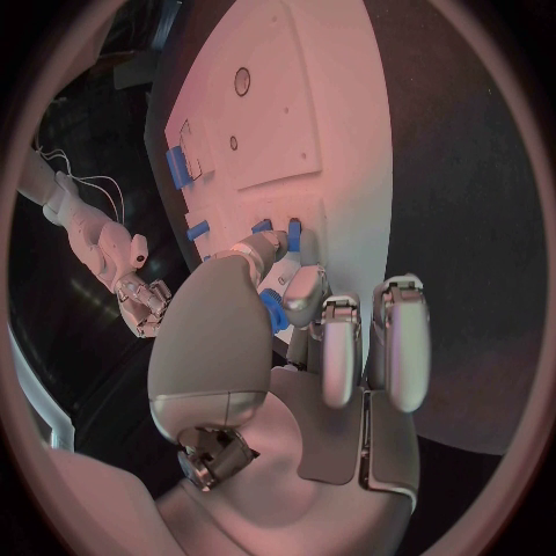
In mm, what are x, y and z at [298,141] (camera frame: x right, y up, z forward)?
(13, 85, 105)

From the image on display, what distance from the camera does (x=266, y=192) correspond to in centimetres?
15.8

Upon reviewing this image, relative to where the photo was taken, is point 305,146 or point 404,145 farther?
point 305,146

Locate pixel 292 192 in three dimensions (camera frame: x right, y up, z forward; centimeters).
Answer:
(1.0, 6.4, 13.9)

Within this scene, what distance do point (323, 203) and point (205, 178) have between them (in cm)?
19.8

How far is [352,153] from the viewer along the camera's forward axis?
0.091 metres

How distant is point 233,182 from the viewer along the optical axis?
0.172 metres

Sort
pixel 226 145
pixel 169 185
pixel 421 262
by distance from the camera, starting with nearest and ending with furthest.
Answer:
pixel 421 262
pixel 226 145
pixel 169 185

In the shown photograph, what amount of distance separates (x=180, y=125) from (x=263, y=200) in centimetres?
22.1

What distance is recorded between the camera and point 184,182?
0.226m

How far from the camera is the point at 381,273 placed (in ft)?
0.394

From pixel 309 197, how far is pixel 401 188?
7.3cm

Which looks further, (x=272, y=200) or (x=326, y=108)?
(x=272, y=200)

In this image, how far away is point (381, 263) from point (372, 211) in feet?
0.118

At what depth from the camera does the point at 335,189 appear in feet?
0.371

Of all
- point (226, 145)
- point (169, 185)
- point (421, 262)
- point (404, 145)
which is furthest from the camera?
point (169, 185)

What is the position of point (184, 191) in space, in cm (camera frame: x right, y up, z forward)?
(-21.5, 15.7, 29.6)

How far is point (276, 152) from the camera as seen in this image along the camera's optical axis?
0.121m

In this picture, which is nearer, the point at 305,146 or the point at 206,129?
the point at 305,146

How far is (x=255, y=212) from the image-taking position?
178mm

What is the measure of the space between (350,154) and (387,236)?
56mm

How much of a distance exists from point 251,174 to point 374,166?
115 millimetres

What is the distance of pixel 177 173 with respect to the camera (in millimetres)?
213
